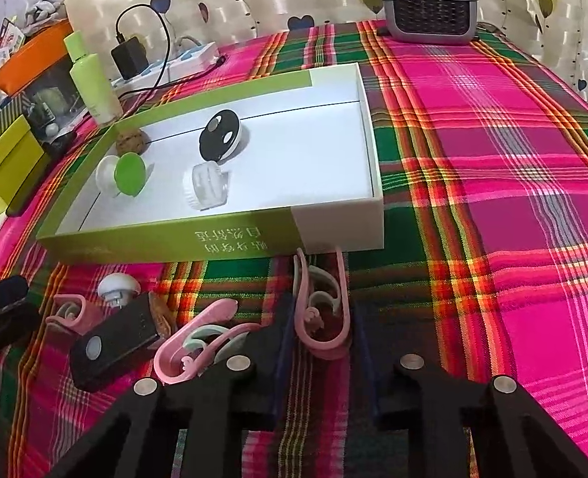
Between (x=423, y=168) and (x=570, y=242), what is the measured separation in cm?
9.9

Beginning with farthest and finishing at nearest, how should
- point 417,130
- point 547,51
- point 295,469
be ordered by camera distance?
point 547,51 > point 417,130 > point 295,469

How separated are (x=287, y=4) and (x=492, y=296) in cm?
54.1

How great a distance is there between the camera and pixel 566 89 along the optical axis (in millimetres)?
196

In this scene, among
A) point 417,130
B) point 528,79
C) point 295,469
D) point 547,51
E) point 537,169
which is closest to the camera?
point 295,469

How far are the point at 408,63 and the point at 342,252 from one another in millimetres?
247

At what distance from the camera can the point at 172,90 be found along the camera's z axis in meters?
0.368

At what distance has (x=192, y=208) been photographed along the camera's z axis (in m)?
0.196

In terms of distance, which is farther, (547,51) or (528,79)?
(547,51)

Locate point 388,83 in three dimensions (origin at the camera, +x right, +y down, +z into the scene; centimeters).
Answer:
(8.4, -14.0, 24.4)

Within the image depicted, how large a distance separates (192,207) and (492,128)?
21.9cm

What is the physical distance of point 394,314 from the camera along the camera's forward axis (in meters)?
0.123

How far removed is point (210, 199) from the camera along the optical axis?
18.2 centimetres

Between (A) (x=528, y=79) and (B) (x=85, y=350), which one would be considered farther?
(A) (x=528, y=79)

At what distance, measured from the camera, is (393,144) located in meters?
0.189

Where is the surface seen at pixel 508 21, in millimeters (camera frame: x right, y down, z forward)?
(392, -408, 360)

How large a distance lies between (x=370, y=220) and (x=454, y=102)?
0.161 meters

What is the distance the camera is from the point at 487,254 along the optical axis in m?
0.126

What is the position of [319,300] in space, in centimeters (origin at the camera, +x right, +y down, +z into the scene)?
(1.1, 2.6, 12.8)

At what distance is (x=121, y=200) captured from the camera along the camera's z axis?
0.228m

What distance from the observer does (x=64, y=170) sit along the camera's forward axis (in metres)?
0.322

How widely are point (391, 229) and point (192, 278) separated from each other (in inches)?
4.28
